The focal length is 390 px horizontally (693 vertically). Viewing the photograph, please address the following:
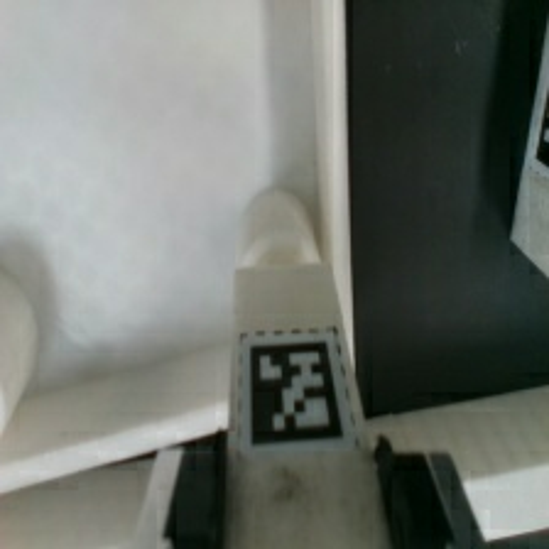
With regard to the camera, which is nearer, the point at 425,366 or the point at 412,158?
the point at 412,158

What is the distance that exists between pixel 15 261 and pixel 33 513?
5.8 centimetres

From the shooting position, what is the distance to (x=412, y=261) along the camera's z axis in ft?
0.56

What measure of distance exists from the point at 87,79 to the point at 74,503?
97 millimetres

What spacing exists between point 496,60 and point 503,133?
0.02 meters

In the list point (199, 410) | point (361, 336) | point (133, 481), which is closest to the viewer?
point (199, 410)

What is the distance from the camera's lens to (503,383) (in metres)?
0.19

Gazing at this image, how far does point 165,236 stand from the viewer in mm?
155

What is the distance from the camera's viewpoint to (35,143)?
0.469 ft

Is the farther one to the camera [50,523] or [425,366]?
[425,366]

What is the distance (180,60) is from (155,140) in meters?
0.02

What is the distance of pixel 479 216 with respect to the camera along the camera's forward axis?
6.64 inches

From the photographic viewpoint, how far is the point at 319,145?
142 mm

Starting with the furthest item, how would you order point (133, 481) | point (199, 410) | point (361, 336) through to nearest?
point (361, 336)
point (133, 481)
point (199, 410)

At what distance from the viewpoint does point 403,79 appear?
15.2 cm

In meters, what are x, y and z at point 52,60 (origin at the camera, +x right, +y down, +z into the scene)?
(-0.080, -0.042, 0.137)

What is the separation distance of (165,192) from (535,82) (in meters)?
0.15

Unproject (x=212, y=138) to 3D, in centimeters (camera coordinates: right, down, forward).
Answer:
(-2.5, -2.8, 14.8)

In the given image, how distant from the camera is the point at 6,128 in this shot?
0.461 ft

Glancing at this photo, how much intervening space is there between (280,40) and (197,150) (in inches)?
1.54

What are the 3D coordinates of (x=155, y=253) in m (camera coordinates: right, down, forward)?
(-0.049, -0.004, 0.156)

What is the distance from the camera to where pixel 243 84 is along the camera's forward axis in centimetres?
14.4

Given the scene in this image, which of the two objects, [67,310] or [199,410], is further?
[67,310]
